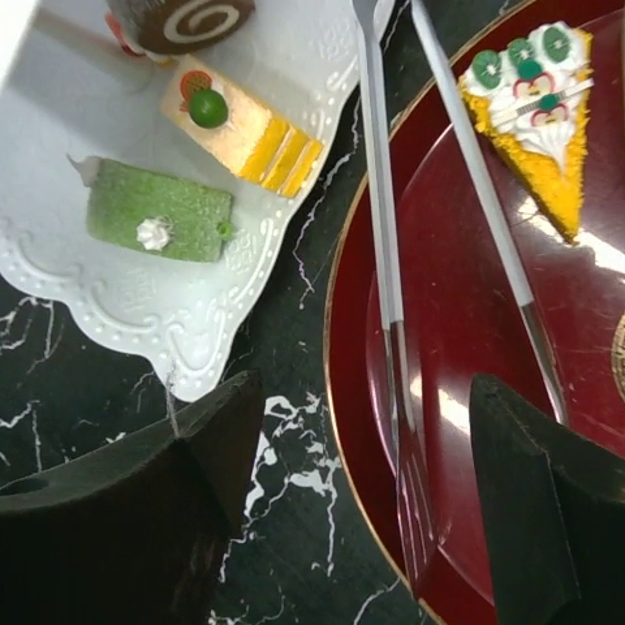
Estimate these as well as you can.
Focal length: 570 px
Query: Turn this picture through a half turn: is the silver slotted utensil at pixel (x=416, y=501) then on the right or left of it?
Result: left
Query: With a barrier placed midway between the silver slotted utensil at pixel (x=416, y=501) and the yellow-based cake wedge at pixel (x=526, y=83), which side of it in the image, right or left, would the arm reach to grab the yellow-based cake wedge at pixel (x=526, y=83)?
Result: right
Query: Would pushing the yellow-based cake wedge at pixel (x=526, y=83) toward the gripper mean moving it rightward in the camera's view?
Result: no
